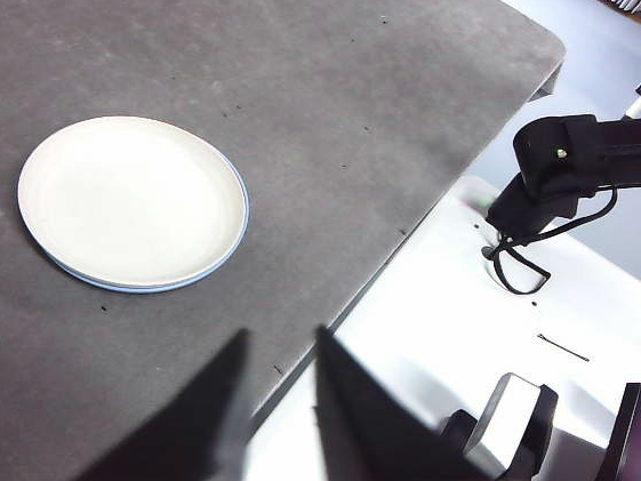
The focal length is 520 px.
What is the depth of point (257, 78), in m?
0.675
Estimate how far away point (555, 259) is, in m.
0.598
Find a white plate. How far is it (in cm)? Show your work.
Pixel: (134, 205)
Edge pixels: (19, 204), (247, 204)
Size in pixels = 247 - 19 = 228 px
Real size ~ 21.0 cm
Distance from the camera = focal length * real size / size in pixels = 520 * 21.0 / 228 = 47.9 cm
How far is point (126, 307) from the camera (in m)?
0.451
